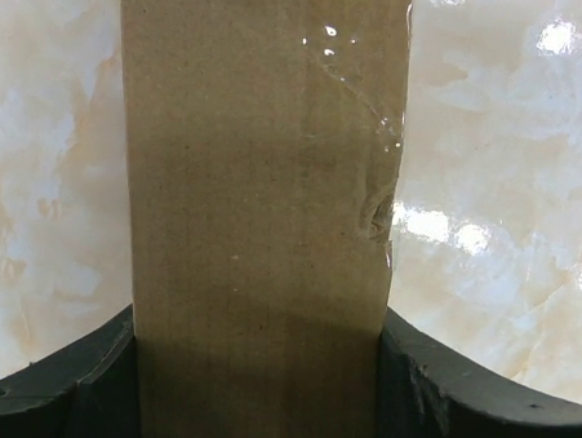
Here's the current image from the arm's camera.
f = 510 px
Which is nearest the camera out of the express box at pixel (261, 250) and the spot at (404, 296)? The express box at pixel (261, 250), I think.
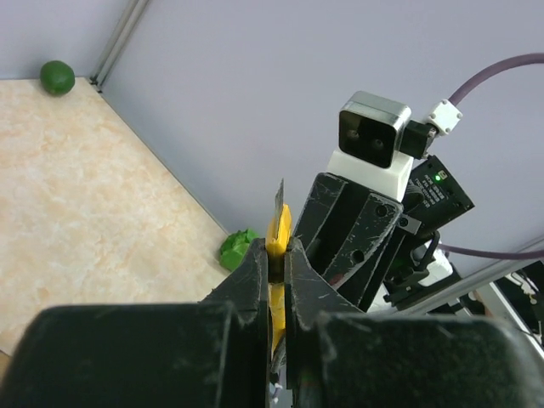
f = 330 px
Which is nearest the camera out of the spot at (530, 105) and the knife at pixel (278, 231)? The knife at pixel (278, 231), I think.
